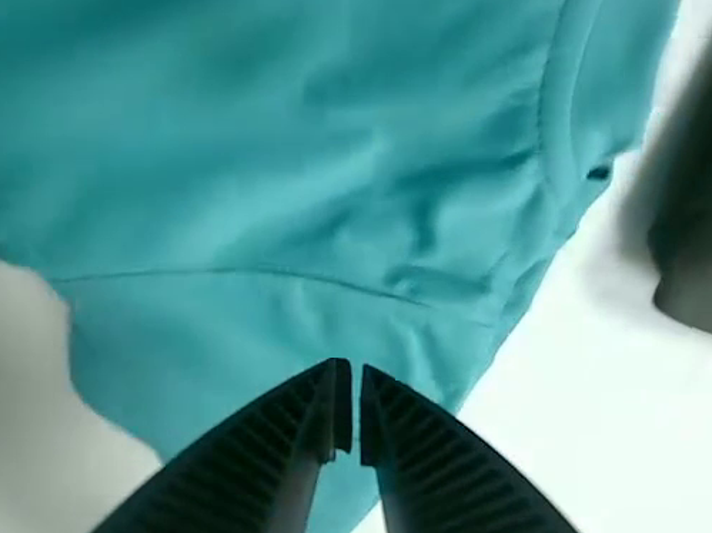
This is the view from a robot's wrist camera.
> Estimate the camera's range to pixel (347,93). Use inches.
7.6 in
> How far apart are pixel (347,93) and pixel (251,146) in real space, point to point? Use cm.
3.3 cm
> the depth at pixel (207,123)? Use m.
0.197 m
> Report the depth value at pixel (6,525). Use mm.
251 mm
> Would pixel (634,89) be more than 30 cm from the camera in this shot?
Nope
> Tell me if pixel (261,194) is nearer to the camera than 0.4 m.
Yep
